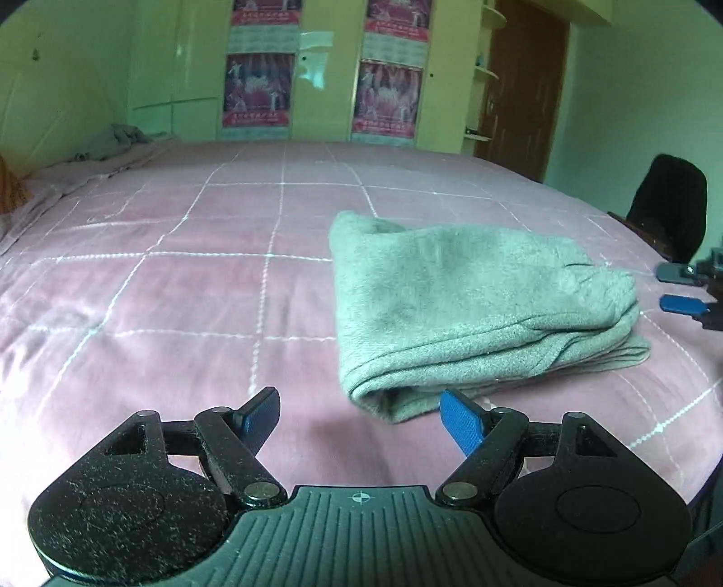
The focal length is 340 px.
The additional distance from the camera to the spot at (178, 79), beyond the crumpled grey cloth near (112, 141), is 0.48 m.
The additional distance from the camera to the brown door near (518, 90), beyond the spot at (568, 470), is 2.27 m.
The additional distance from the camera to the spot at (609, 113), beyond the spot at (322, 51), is 0.38 m.
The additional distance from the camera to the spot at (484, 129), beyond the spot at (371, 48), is 0.90 m.
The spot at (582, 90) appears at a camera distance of 2.18 m.
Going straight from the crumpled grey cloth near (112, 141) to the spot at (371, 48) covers 1.58 m.
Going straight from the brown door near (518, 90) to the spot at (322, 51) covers 1.88 m.
